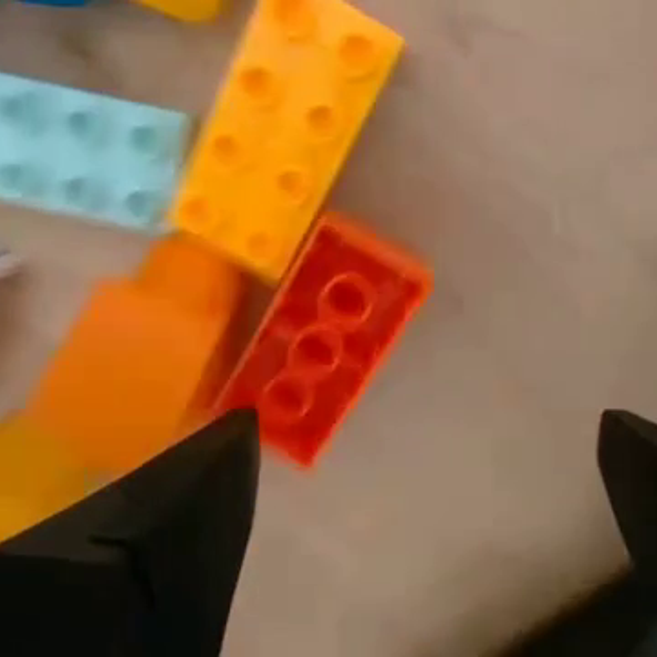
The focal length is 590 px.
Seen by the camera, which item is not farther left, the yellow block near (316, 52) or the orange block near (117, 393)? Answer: the yellow block
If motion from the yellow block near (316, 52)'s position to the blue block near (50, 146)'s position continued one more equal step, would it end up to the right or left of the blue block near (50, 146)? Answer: left
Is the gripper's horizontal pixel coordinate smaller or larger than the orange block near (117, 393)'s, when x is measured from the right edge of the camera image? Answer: smaller
